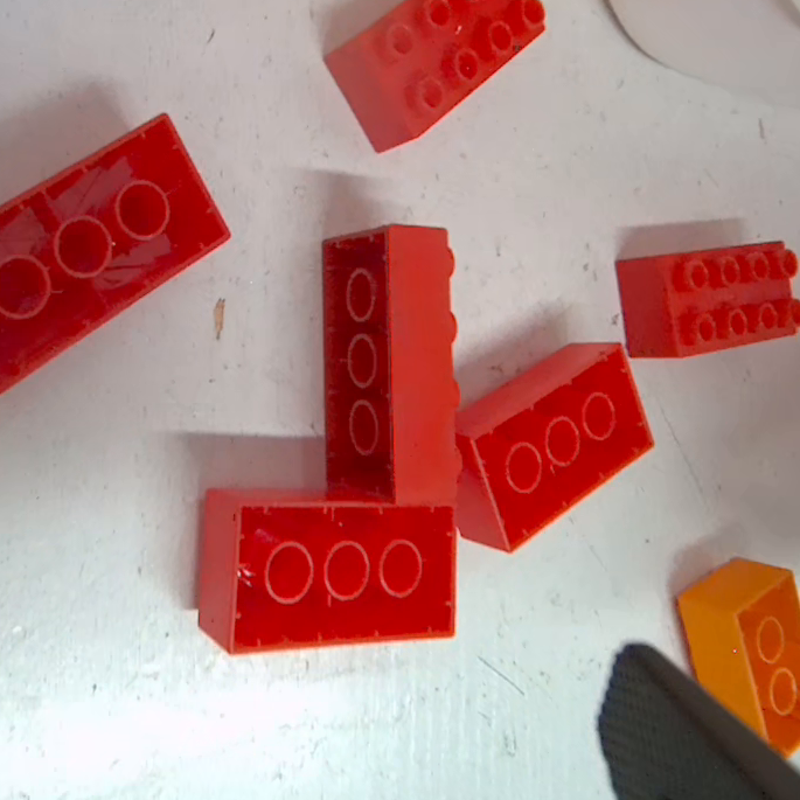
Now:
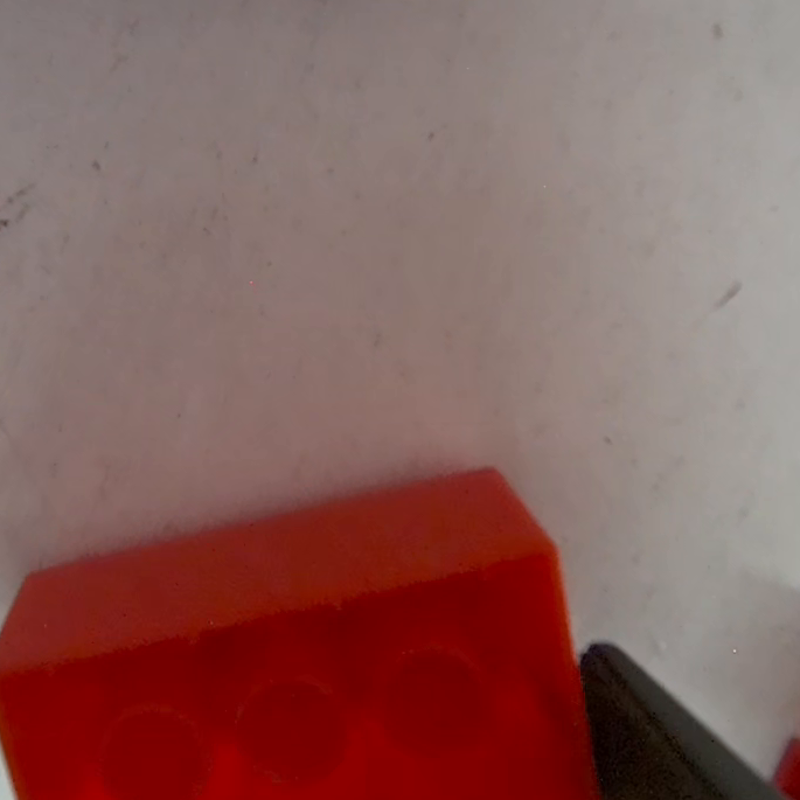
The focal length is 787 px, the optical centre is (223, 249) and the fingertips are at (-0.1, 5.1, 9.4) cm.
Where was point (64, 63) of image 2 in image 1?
out of view
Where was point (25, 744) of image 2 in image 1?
out of view
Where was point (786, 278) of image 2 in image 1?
[232, 23]
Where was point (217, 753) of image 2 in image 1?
[51, 270]
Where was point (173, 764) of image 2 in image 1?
[29, 287]
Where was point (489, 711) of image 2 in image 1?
[170, 209]
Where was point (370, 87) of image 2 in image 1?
out of view
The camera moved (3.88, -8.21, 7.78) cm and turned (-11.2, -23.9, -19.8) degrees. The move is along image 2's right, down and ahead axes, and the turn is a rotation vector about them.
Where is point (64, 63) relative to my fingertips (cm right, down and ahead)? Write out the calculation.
Same point in image 1: out of view, so can't triangulate
Depth by eye ≈ 9.9 cm
Right of the camera ≈ -2.0 cm
Down from the camera ≈ -2.2 cm
Offset = (right, down, depth) - fingertips = (-2.0, -2.2, 9.9) - (-0.1, 5.1, 9.4) = (-1.9, -7.3, 0.5) cm
Between the fingers? no
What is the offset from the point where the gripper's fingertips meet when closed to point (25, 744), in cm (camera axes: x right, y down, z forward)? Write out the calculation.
Same point in image 1: out of view, so can't triangulate
Depth by eye ≈ 8.9 cm
Right of the camera ≈ -2.2 cm
Down from the camera ≈ 5.2 cm
Offset = (right, down, depth) - fingertips = (-2.2, 5.2, 8.9) - (-0.1, 5.1, 9.4) = (-2.1, 0.1, -0.5) cm
Between the fingers? maybe
